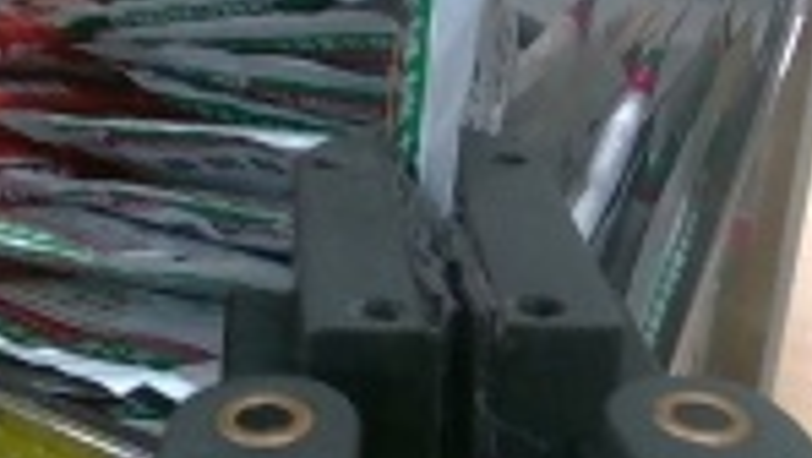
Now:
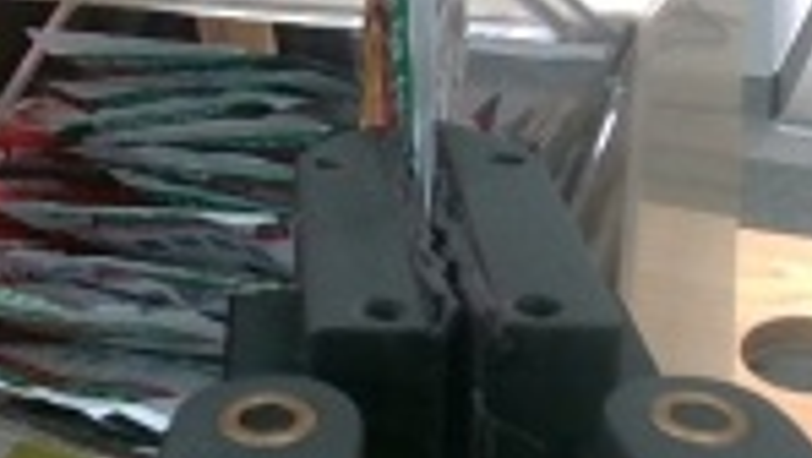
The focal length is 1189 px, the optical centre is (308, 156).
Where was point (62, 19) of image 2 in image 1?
out of view
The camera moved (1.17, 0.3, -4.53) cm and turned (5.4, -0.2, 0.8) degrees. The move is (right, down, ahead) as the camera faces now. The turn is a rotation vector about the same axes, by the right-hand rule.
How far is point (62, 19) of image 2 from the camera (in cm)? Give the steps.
Same point in image 1: out of view, so can't triangulate
Depth by eye ≈ 27.1 cm
